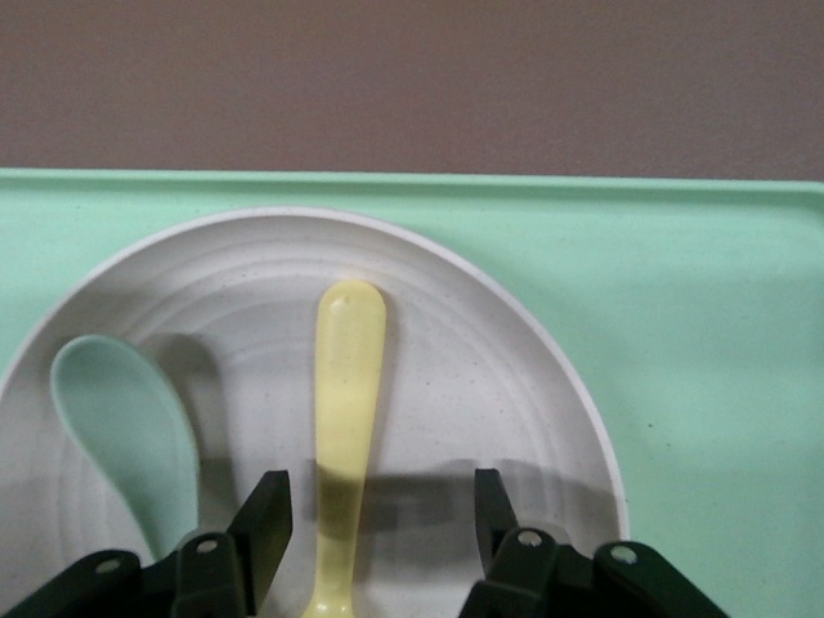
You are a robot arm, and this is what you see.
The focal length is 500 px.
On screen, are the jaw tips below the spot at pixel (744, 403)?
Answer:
Yes.
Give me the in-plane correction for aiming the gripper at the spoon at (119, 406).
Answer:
7.9 centimeters to the left and 3.2 centimeters up should do it.
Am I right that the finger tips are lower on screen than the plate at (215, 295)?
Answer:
Yes.
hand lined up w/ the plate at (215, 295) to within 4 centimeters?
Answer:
no
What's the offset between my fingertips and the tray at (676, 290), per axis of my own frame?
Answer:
9.5 centimeters to the right, 6.7 centimeters up and 0.2 centimeters forward to reach the tray.
